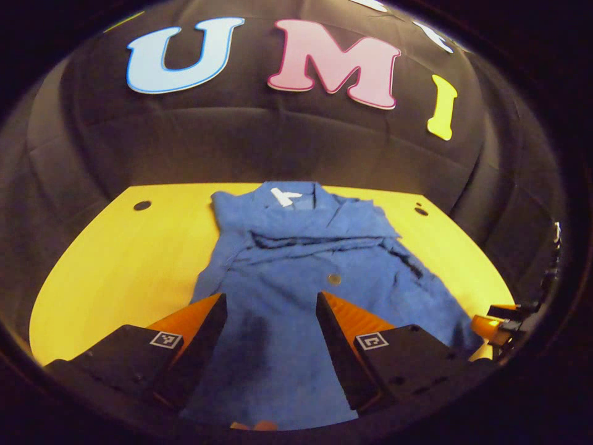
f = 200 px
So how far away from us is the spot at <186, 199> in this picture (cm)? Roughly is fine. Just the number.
46
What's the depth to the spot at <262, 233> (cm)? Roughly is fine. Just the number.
33
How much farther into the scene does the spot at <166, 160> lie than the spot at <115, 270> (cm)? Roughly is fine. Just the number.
23
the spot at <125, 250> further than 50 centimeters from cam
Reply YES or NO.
NO
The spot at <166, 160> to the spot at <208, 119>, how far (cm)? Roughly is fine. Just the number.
19
